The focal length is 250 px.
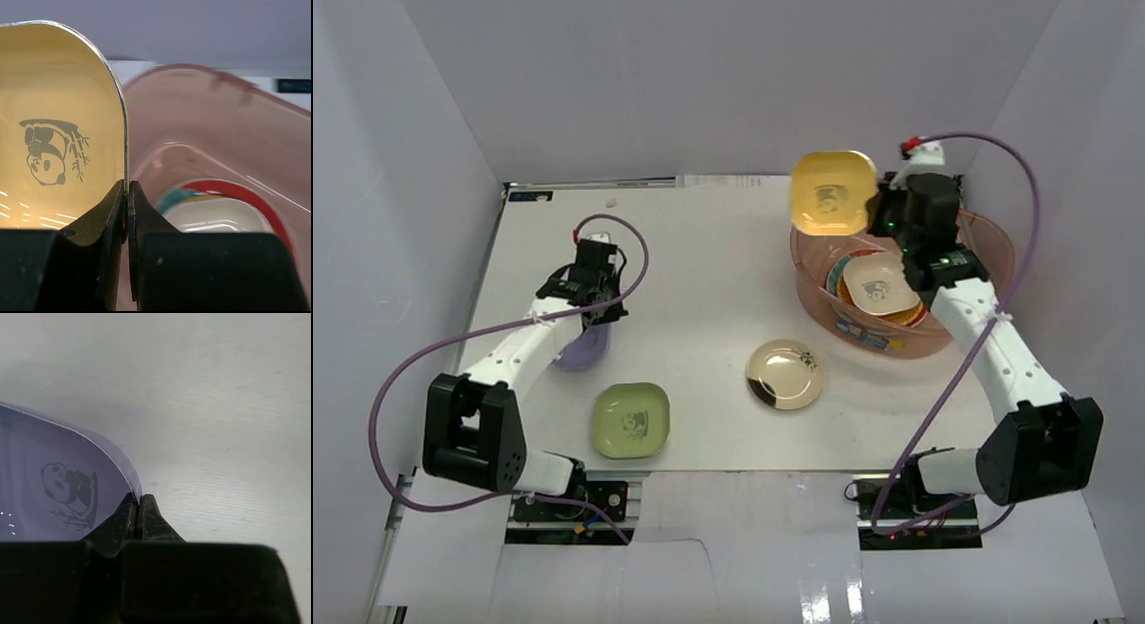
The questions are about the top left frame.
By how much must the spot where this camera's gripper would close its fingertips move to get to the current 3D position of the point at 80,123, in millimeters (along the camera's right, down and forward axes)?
(-33, -40, 17)

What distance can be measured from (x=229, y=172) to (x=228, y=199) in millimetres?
98

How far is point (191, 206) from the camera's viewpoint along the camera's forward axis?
0.347 m

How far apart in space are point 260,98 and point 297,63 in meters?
0.304

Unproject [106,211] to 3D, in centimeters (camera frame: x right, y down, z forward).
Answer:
(-1.9, 2.1, 9.5)

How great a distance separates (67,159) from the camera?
0.174 meters

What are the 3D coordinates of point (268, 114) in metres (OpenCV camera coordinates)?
(0.133, -0.048, 0.308)

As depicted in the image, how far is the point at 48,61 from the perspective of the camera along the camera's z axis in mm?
159

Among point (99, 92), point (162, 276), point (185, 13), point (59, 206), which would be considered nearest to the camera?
point (162, 276)

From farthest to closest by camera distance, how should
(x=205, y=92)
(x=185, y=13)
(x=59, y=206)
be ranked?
(x=185, y=13) > (x=205, y=92) > (x=59, y=206)

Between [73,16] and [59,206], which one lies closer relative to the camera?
[59,206]

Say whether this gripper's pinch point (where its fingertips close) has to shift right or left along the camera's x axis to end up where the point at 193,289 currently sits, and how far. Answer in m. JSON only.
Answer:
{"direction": "right", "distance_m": 0.021}

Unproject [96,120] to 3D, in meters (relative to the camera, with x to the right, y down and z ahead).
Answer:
(-0.038, -0.022, 0.162)

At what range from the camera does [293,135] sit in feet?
1.474

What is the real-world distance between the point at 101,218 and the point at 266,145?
41.3 centimetres

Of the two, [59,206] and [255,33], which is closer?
[59,206]

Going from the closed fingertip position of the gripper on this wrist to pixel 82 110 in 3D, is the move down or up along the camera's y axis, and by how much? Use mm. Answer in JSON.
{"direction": "up", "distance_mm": 48}

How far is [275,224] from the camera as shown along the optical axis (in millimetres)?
354

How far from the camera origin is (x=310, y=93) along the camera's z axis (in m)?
0.482

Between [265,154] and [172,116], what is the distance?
6.89 inches

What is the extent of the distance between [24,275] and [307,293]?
0.429 m

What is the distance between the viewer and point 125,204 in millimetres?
112

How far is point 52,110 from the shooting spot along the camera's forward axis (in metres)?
0.168

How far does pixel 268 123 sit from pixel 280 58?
15.8 cm

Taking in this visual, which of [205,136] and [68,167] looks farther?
[205,136]

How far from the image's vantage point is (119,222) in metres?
0.085

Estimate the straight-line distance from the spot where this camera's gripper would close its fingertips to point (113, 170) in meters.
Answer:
0.023
